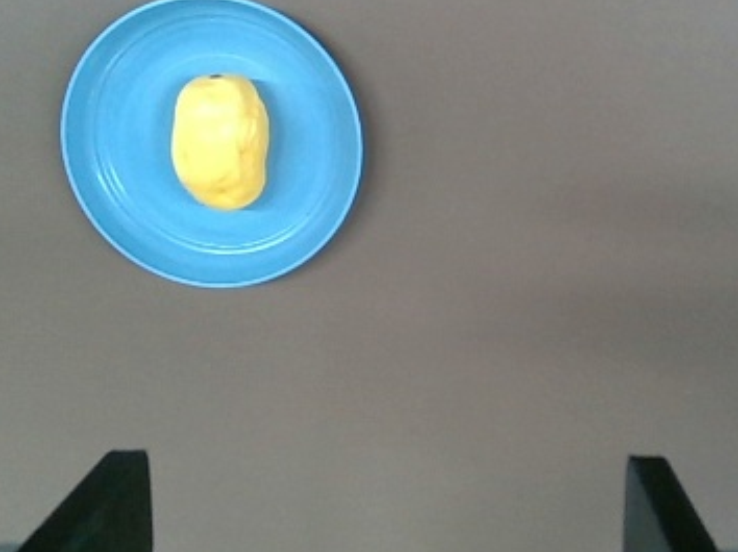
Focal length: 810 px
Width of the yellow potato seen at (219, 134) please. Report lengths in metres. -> 0.059 m
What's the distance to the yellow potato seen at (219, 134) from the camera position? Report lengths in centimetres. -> 50.4 cm
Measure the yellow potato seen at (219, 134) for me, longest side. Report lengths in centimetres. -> 8.5 cm
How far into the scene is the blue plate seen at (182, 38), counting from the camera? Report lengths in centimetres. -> 53.3 cm
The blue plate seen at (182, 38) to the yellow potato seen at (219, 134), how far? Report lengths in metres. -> 0.079 m
